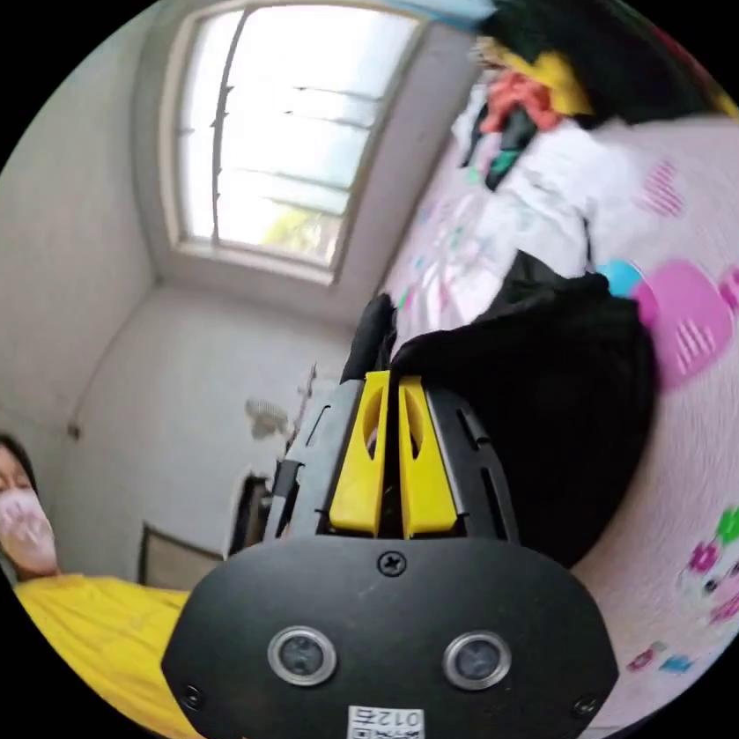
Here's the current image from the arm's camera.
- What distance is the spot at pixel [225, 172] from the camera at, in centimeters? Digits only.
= 160.1
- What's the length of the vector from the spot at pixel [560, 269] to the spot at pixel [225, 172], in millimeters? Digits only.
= 2649
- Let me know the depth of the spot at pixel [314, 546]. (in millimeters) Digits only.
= 47
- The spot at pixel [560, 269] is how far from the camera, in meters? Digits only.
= 0.346
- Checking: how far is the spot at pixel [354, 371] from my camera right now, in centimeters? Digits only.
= 118.2
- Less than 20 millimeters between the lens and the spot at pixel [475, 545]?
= No.
